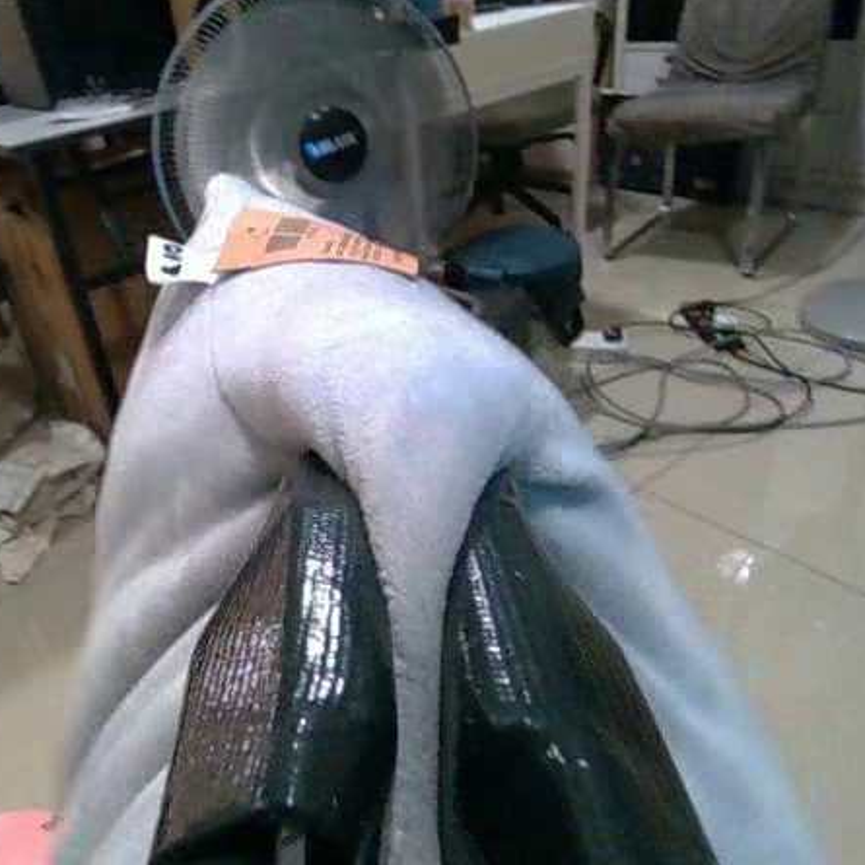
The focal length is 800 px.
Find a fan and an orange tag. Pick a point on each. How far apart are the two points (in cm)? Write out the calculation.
Fan: at (310, 86), depth ≈ 97.9 cm
Orange tag: at (263, 238), depth ≈ 16.1 cm
Difference across the image ≈ 35.4 cm
Depth difference = 97.9 − 16.1 = 81.8 cm
Total distance = √(difference across the image² + depth difference²) = √(35.4² + 81.8²) = 89.1 cm
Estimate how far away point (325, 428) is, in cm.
8.2
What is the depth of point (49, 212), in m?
1.03
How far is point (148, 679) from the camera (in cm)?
10.9
